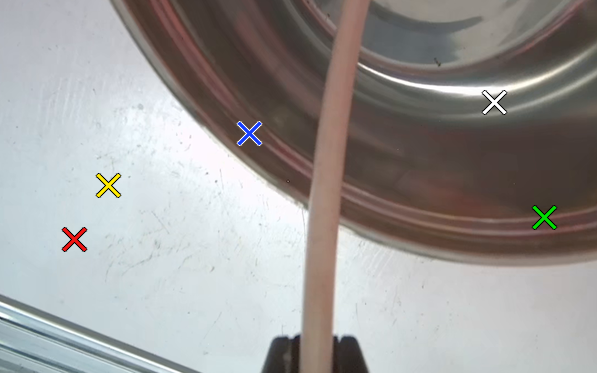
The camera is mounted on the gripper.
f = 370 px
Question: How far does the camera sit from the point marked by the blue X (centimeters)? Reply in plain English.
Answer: The point marked by the blue X appears at a camera distance of 11.8 centimetres.

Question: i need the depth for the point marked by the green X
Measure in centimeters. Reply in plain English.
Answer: The point marked by the green X is at a depth of 12.5 centimetres.

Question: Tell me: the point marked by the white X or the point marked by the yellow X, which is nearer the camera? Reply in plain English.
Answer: Comparing the point marked by the white X with the point marked by the yellow X, the nearer to the camera is the point marked by the white X.

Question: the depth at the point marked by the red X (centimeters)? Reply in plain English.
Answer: The estimated depth of the point marked by the red X from the camera is 29.0 centimetres.

